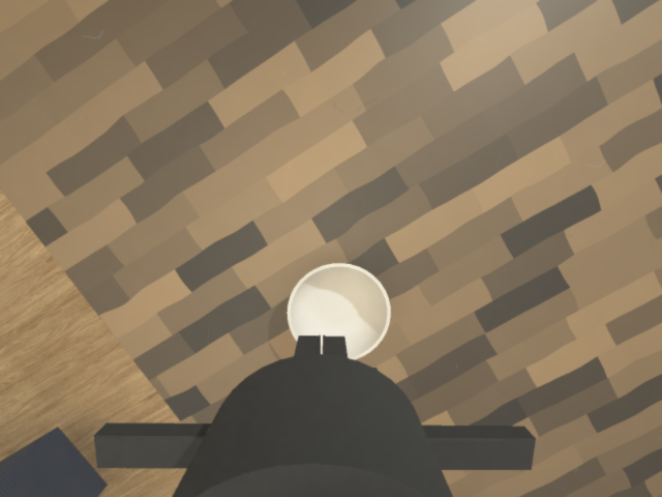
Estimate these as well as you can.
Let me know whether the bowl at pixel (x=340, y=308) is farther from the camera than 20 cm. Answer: yes
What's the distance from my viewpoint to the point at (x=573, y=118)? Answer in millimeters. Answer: approx. 259 mm
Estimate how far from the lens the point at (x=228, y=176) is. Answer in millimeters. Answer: approx. 266 mm
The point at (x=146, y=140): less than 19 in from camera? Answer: yes
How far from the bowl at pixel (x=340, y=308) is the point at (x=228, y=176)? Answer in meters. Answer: approx. 0.170 m
